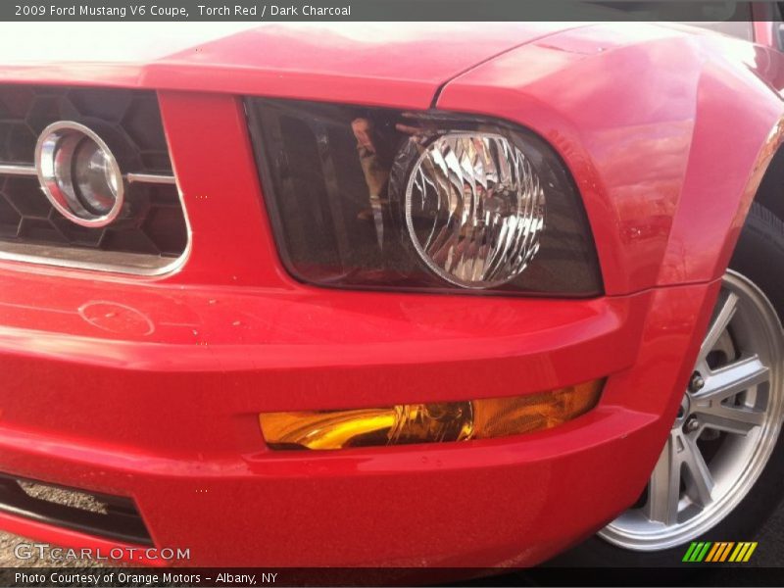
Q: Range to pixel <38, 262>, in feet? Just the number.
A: 5
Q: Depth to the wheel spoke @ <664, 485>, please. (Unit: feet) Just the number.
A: 5
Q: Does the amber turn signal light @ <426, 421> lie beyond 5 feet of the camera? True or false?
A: false
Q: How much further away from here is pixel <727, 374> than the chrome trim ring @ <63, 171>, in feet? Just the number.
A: 1
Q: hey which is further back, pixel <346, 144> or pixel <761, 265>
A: pixel <761, 265>
